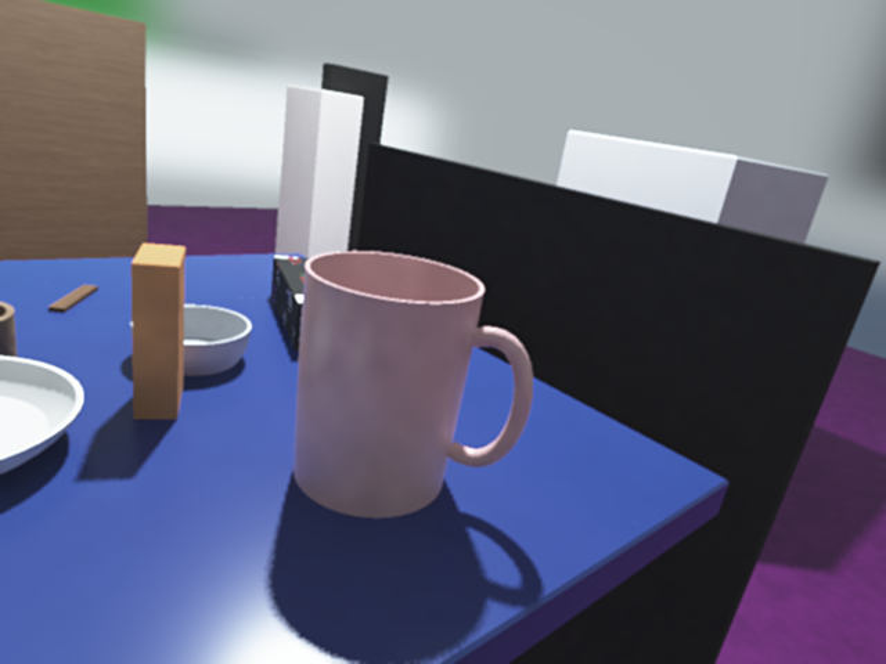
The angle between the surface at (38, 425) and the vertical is 90°.
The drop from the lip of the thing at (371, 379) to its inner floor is 0.12 m.
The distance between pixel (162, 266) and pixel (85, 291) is 0.27 m.
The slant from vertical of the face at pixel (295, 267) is 90°.
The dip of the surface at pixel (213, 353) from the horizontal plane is 83°.
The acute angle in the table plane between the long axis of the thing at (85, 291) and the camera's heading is 10°.
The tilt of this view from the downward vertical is 71°.
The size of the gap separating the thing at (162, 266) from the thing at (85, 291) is 0.16 m.
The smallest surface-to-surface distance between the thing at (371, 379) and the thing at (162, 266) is 0.08 m.
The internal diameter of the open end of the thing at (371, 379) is 0.09 m.
